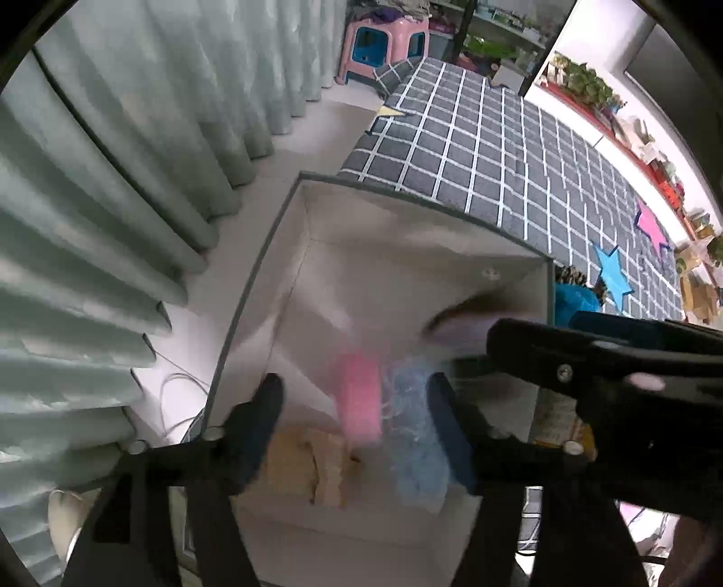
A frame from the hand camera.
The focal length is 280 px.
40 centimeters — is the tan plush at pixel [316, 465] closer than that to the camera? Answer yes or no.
Yes.
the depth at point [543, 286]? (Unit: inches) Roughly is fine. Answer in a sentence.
Relative to the camera, point [543, 286] sits at a depth of 7 inches.
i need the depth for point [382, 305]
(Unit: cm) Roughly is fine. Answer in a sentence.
Point [382, 305] lies at roughly 26 centimeters from the camera.
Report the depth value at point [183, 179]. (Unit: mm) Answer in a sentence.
The z-distance from the camera to point [183, 179] is 604 millimeters.
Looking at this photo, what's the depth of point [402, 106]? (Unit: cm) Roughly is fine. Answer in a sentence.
Point [402, 106] lies at roughly 33 centimeters from the camera.
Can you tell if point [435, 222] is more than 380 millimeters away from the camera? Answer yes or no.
No.
